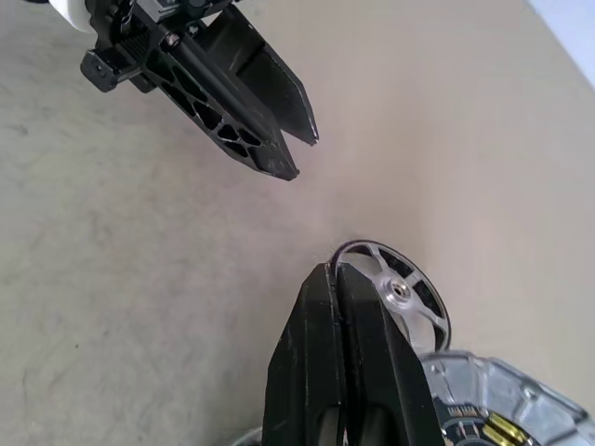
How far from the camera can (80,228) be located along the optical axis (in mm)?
172

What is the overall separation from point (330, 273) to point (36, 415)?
0.410 ft

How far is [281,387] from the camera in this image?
0.062 metres

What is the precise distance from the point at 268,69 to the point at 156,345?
0.463 feet

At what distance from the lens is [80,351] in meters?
0.147

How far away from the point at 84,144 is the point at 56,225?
0.048 m

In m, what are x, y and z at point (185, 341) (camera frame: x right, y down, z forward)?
(-0.049, 0.054, 0.165)

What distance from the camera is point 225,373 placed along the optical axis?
6.49 inches

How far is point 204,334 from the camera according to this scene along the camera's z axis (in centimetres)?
17.0

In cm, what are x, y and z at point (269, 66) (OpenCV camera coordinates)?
(-1.2, -7.8, 18.2)

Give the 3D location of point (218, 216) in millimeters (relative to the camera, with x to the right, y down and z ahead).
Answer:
(-41, -3, 200)

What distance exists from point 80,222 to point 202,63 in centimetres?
9.7

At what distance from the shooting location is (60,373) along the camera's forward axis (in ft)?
0.463

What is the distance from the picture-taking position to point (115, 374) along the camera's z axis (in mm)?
148

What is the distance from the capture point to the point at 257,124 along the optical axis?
0.145m

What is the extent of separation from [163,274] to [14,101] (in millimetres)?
121

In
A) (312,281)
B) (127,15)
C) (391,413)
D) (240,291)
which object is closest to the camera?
(391,413)

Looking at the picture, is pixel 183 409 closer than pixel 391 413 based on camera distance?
No

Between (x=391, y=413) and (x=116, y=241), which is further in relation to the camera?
(x=116, y=241)

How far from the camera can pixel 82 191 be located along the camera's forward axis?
180mm

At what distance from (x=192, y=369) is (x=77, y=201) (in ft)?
0.323

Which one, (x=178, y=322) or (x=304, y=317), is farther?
(x=178, y=322)

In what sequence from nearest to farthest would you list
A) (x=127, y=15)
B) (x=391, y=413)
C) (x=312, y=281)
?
1. (x=391, y=413)
2. (x=312, y=281)
3. (x=127, y=15)
